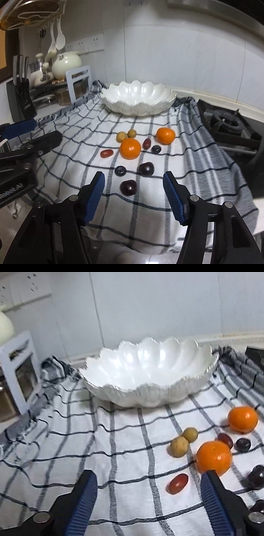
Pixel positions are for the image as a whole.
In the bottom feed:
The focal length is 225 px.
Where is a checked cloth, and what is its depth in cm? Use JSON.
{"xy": [114, 497], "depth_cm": 25.4}
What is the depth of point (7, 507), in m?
0.247
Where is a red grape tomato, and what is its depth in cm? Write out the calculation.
Pixel: (177, 483)
Opposite edges: (169, 493), (187, 474)
Apparent size = sqrt((187 - 169)**2 + (493 - 474)**2) = 26 px
True size ~ 3.1 cm
Depth = focal length * true size / apparent size = 225 * 3.1 / 26 = 26.8 cm
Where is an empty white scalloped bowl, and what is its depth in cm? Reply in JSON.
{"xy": [147, 376], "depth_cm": 51.7}
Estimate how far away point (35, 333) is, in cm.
52.1
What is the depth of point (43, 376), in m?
0.524
